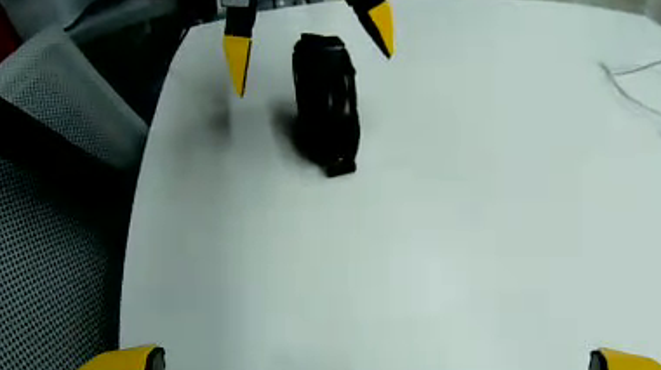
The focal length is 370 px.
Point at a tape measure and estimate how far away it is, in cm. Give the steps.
Position in the image: (324, 101)
Opposite edges: (297, 105), (358, 104)
Size in the image = sqrt((358 - 297)**2 + (105 - 104)**2) = 61 px
True size ~ 4.9 cm
Depth = focal length * true size / size in the image = 370 * 4.9 / 61 = 29.7 cm
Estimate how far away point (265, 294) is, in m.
0.21
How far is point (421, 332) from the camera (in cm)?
20.2
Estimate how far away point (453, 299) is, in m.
0.22
